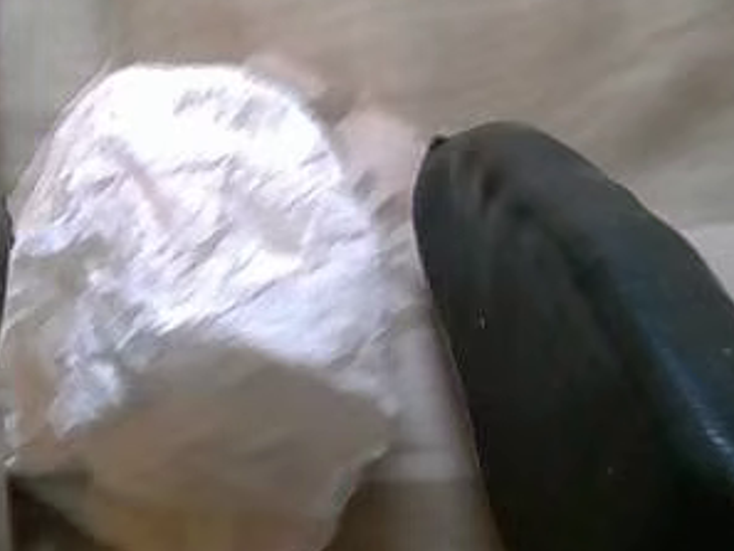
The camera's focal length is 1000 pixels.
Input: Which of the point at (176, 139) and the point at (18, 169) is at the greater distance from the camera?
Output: point at (18, 169)
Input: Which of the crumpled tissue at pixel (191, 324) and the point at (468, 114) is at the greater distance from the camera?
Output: point at (468, 114)
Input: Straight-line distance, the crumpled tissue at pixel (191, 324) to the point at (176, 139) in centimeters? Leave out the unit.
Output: 2.2
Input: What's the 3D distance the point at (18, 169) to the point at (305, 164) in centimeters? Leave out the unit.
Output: 4.8
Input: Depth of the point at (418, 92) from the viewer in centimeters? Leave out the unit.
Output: 11.7
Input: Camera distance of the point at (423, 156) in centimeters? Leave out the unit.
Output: 11.4
